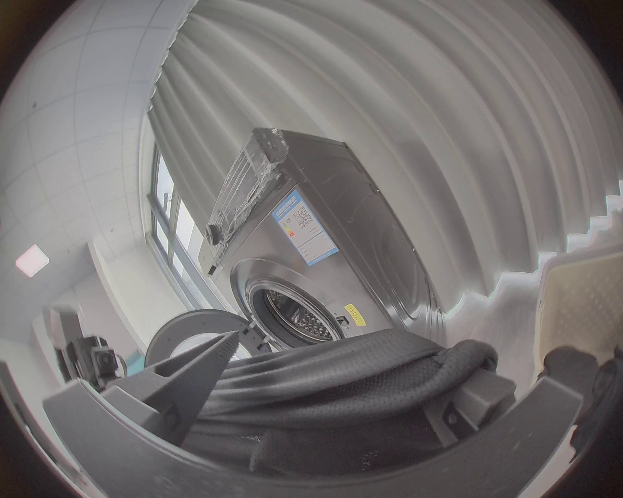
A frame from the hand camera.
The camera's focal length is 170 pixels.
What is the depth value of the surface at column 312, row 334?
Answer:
57.6 cm.
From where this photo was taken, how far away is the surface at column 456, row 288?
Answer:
57.8 cm.
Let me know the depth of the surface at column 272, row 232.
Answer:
29.7 cm.
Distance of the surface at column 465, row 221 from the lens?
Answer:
44.0 cm.
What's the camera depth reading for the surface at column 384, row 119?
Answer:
45.8 cm.
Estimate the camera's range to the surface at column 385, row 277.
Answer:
29.7 cm.
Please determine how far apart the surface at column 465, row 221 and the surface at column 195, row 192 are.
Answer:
154.0 cm.
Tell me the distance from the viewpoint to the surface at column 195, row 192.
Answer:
105.5 cm.
